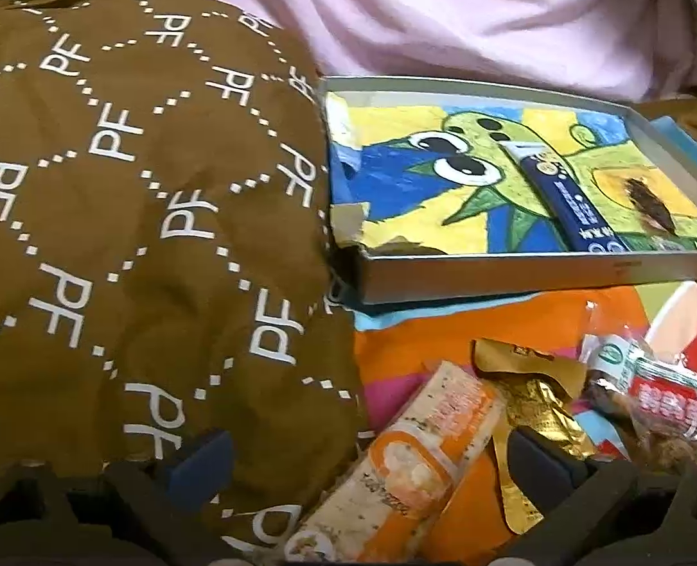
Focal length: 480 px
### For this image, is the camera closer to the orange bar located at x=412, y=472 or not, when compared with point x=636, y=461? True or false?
true

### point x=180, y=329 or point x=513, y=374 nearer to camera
point x=180, y=329

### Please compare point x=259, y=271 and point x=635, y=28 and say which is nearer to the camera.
point x=259, y=271

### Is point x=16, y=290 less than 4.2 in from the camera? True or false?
false

